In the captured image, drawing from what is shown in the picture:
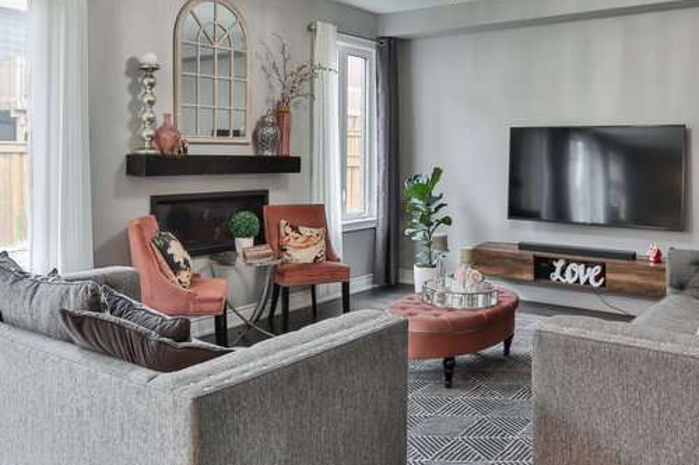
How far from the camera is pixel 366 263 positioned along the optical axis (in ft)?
21.5

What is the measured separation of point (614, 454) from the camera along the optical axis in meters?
2.10

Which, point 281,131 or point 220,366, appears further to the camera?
point 281,131

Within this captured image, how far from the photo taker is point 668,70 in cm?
527

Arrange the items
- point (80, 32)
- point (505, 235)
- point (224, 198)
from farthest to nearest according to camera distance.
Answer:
point (505, 235) → point (224, 198) → point (80, 32)

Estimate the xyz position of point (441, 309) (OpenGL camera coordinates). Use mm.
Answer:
(511, -420, -3927)

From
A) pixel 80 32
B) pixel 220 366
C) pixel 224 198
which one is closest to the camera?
pixel 220 366

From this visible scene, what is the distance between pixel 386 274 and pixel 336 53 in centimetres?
212

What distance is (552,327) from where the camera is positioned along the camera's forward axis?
7.26 feet

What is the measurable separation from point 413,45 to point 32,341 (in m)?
5.24

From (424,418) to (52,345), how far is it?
1.94 meters

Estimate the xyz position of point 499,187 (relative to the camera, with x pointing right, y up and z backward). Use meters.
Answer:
(1.35, 0.41, -6.20)

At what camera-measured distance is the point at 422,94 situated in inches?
259

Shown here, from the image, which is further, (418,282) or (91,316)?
(418,282)

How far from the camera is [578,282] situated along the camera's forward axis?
5.53 metres

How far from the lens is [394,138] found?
21.5ft

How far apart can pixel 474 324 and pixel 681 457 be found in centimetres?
181

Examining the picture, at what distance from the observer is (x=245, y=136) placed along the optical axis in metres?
5.21

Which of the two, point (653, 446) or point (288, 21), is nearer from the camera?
point (653, 446)

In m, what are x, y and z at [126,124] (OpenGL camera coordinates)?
(-1.42, 0.69, -4.36)

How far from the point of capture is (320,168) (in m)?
5.72

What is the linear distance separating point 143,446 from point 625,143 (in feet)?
15.5

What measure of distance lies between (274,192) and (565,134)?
2444 millimetres
